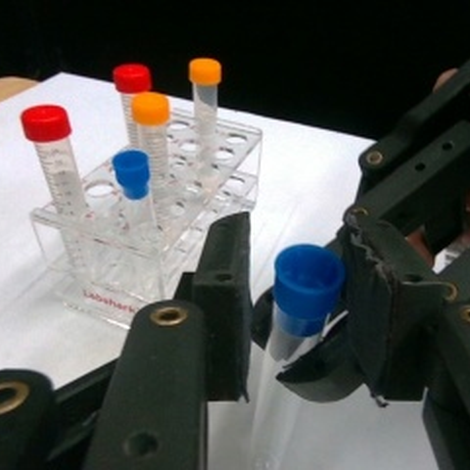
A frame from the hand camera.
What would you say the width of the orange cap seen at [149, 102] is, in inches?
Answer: 0.8
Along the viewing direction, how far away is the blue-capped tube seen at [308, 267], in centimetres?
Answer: 10.3
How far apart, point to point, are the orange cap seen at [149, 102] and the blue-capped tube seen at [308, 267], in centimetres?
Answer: 16.8
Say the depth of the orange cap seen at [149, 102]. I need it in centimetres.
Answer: 23.3
